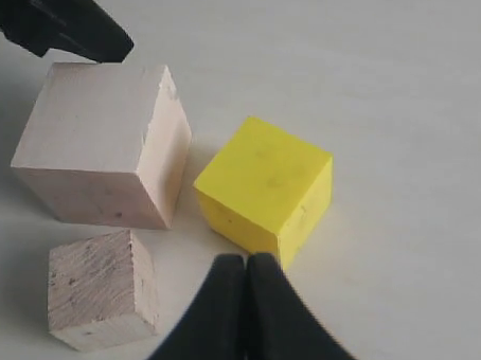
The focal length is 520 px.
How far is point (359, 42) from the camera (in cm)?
43.0
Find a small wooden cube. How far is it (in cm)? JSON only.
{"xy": [103, 149], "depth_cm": 30.1}
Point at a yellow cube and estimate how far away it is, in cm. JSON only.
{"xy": [265, 189], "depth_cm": 29.9}
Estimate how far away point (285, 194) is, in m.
0.295
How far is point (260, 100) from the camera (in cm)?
41.0
